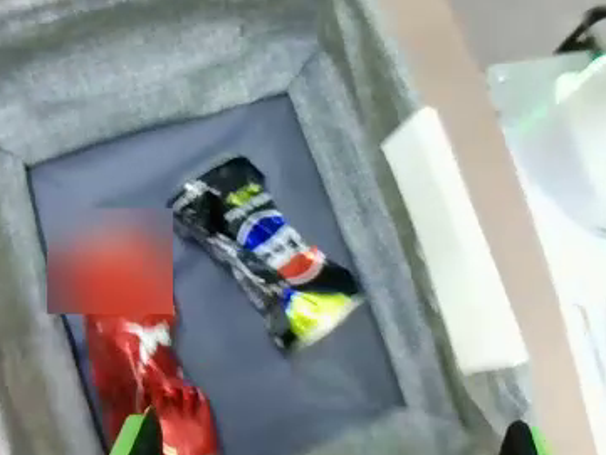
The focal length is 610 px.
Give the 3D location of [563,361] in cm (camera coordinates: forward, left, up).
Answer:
(36.7, -17.1, -8.4)

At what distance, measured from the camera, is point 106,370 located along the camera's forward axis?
29.3 centimetres

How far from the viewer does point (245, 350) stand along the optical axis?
1.047 ft

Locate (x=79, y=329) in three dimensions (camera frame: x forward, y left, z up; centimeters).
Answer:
(30.4, 11.8, -5.3)

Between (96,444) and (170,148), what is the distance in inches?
6.69

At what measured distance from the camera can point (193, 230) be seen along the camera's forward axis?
32.8 cm

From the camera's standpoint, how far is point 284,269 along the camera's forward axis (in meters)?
0.32

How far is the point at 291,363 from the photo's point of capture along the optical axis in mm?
321

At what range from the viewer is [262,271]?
0.32 metres

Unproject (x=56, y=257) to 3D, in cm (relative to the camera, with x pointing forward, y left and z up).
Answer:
(30.8, 13.2, -1.4)

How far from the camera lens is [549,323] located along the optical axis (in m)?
0.37

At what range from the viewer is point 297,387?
12.49 inches

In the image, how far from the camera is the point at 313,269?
32.6 centimetres
